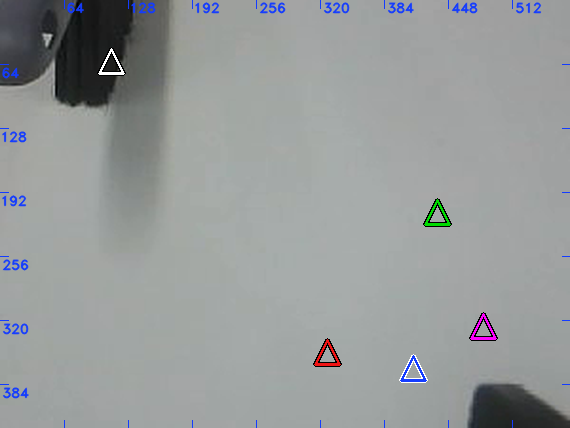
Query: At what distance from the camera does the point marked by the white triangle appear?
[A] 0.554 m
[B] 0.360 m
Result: A
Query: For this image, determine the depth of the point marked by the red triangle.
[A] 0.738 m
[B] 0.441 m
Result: B
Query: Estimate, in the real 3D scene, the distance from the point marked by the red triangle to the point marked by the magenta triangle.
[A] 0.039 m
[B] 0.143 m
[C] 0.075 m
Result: C
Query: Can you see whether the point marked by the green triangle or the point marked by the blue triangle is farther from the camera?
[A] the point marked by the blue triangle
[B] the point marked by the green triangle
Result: B
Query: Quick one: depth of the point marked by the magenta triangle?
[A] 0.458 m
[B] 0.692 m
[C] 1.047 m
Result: A
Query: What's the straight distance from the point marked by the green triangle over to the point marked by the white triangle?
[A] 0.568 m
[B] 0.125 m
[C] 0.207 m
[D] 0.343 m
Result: C
